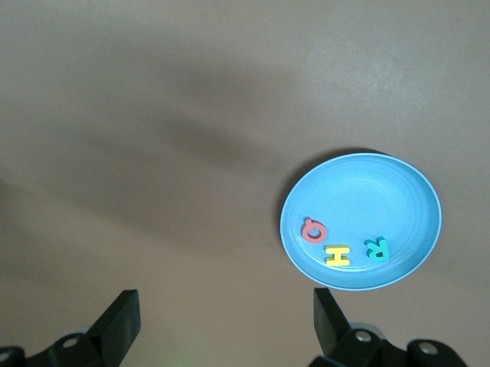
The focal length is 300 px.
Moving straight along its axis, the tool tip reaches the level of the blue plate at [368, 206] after 8.7 in.
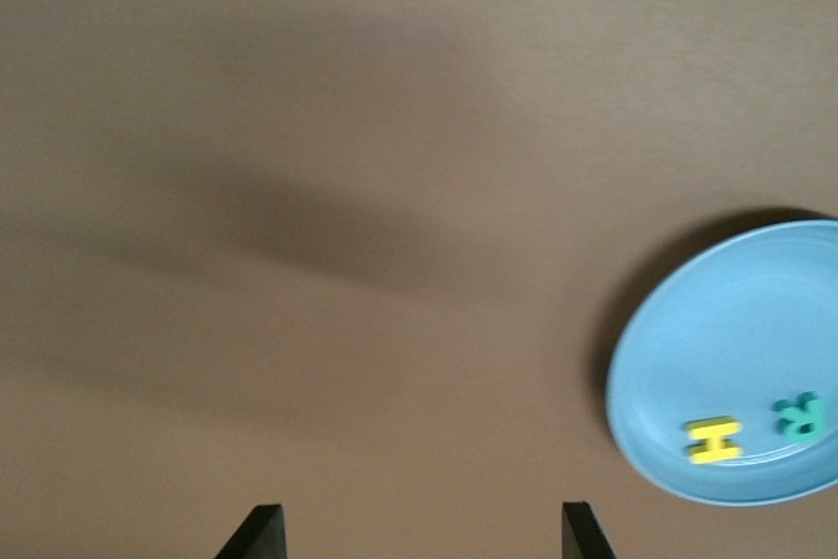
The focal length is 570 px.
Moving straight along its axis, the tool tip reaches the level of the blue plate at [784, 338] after 7.0 in.
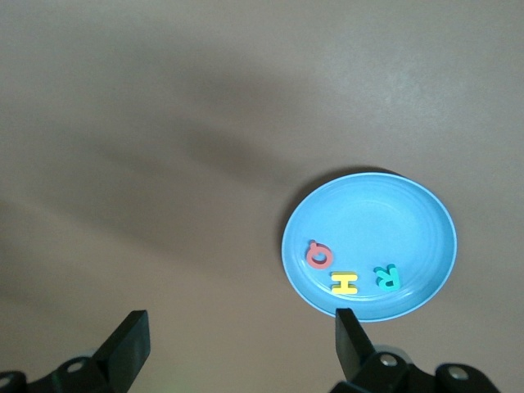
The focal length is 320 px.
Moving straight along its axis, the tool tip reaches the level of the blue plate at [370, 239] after 8.5 in.
